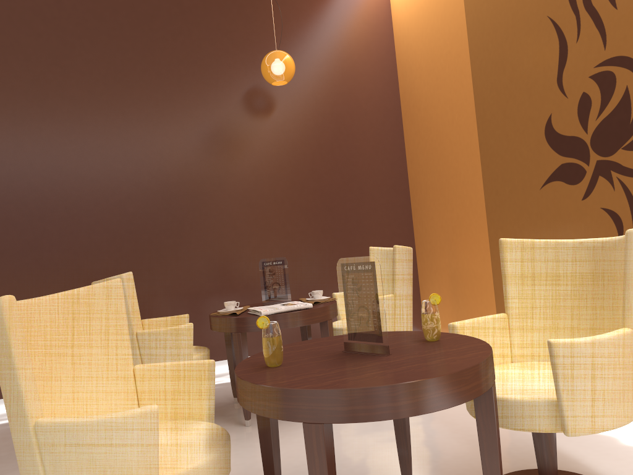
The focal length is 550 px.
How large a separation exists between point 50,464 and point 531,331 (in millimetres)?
1946

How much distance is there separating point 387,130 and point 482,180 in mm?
1685

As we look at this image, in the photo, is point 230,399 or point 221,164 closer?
point 230,399

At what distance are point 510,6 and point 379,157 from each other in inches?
86.7

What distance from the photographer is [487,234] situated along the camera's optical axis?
406 centimetres

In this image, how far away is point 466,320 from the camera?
2421 mm

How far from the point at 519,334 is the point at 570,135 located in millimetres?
1257

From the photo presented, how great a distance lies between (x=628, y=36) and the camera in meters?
2.57

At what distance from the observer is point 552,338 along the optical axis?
2.41m

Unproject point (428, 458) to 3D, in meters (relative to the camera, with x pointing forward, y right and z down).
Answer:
(2.63, 0.54, 1.06)

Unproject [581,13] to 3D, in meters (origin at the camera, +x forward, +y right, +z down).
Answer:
(2.86, 1.38, -1.17)

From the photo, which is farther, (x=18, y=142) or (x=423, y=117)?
(x=423, y=117)

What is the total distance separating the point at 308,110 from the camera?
5.37 m

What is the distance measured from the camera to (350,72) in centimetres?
547

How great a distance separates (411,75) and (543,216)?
2385 mm

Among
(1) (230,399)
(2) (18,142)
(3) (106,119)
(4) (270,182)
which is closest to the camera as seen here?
(1) (230,399)

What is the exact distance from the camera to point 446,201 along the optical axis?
4719mm

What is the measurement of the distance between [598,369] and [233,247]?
148 inches

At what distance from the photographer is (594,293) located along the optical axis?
7.41 feet

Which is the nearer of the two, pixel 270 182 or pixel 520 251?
pixel 520 251

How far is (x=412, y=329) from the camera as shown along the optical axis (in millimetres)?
4036

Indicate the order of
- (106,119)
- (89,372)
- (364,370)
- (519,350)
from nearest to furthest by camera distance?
(364,370), (89,372), (519,350), (106,119)

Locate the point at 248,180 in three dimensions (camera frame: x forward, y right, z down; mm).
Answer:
(5205, -649, -537)
